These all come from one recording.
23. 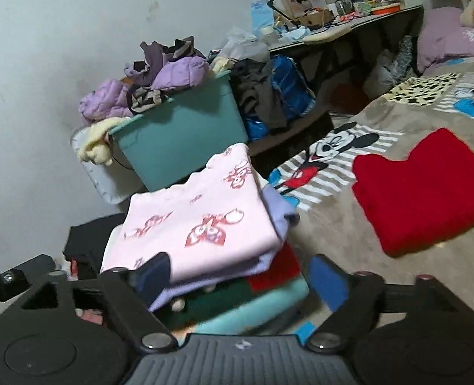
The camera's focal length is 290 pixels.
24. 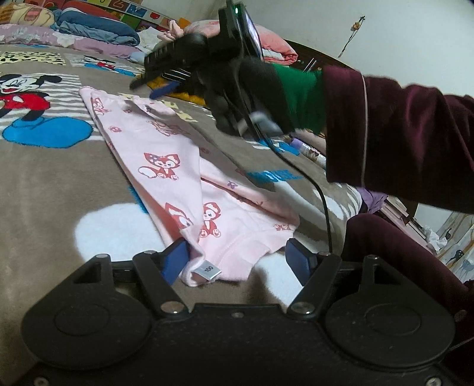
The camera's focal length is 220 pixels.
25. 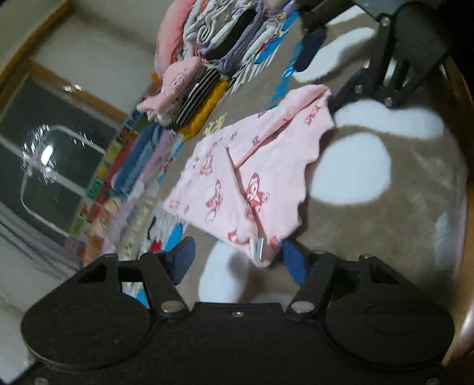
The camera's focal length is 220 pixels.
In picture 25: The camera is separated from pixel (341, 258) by 10.4 cm.
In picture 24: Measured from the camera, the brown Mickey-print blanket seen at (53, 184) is 11.7 cm away.
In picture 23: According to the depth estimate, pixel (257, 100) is 104.6 cm from the camera.
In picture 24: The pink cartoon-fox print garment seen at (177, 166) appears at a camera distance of 21.3 cm.
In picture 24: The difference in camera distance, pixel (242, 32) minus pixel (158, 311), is 13.3 cm.
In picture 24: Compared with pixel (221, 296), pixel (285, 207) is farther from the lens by 12.4 cm.
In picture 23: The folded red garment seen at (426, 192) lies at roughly 30.2 cm from the camera.
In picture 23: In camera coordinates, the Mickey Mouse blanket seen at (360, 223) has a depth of 38.3 cm.
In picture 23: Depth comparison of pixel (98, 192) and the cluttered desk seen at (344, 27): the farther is pixel (98, 192).
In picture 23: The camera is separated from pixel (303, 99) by 114.9 cm.
